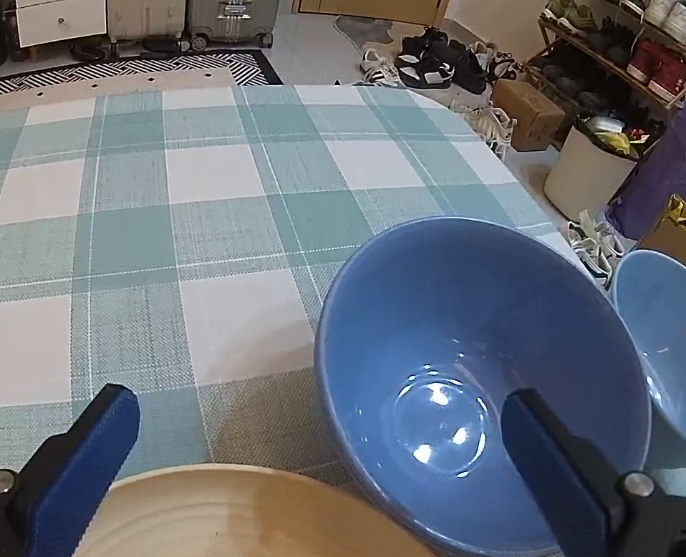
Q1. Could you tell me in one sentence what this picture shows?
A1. A gripper's two fingers reach over a table with a checked cloth, where there are blue bowls and a pale tan rounded item, with shoes and suitcases on the floor beyond.

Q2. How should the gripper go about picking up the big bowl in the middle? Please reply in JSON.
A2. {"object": "big blue bowl", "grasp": "pinch the rim with one finger inside and one outside", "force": "gentle but firm", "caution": "the glossy surface may be slippery, so lift slowly and avoid knocking nearby items"}

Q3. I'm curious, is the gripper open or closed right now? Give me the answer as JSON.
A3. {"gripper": "open"}

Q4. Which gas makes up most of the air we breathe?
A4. Nitrogen

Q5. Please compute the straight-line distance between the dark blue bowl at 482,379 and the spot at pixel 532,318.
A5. About 5.0 centimeters.

